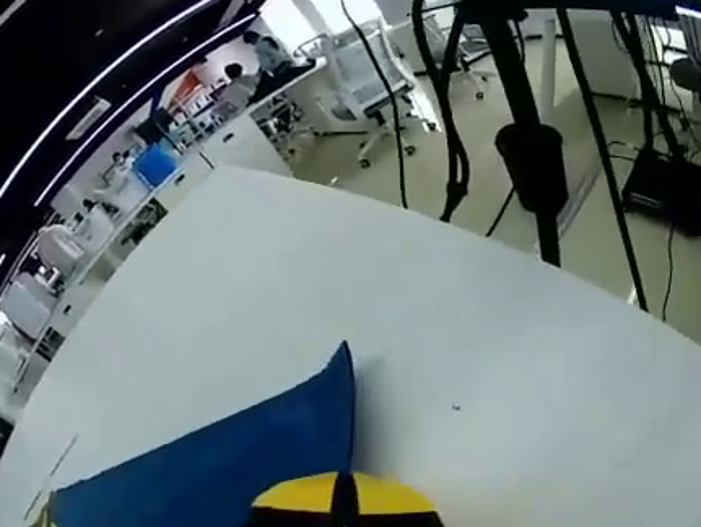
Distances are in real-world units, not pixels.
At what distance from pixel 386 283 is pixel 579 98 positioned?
8.227ft

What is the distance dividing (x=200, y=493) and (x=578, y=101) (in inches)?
103.10

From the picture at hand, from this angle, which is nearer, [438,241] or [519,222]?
[438,241]

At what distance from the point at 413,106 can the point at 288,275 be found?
2416mm

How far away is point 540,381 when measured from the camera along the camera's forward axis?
13.4 cm

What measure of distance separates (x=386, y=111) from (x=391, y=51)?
0.465 m

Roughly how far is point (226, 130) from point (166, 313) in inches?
76.21

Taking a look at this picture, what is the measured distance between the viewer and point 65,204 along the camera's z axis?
4.502 m

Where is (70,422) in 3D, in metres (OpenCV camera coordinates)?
(-0.465, 0.242, 0.381)

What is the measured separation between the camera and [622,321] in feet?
0.420

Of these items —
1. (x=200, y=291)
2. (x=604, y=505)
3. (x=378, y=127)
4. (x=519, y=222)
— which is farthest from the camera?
(x=378, y=127)

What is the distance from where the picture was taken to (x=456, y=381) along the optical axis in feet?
0.515

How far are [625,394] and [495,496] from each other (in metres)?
0.073

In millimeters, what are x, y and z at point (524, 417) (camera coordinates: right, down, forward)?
(78, 65, 126)

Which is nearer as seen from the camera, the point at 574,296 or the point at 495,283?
the point at 574,296

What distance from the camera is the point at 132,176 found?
188.9 centimetres

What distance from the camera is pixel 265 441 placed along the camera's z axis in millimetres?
182

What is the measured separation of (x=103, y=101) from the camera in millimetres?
4169

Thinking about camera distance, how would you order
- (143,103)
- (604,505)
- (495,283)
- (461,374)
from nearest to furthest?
1. (604,505)
2. (461,374)
3. (495,283)
4. (143,103)

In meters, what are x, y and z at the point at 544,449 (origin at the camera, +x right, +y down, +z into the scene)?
(0.082, 0.074, 0.111)

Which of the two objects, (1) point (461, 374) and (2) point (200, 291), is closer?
(1) point (461, 374)

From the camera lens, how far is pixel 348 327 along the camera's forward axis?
22.1cm

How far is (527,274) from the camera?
0.585ft
